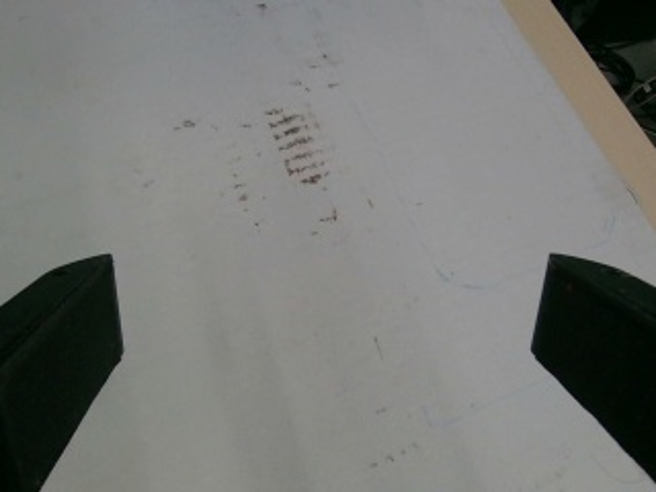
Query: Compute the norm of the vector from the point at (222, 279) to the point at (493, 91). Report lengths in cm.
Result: Roughly 29.7 centimetres.
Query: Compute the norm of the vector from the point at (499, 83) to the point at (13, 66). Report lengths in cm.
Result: Roughly 40.6 centimetres.
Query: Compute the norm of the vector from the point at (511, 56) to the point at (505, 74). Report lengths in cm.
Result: Roughly 2.6 centimetres.
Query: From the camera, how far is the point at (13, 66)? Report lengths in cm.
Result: Roughly 31.5 centimetres.
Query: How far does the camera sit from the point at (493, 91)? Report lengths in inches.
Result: Roughly 16.3 inches.
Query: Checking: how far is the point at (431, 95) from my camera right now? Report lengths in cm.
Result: Roughly 39.5 centimetres.
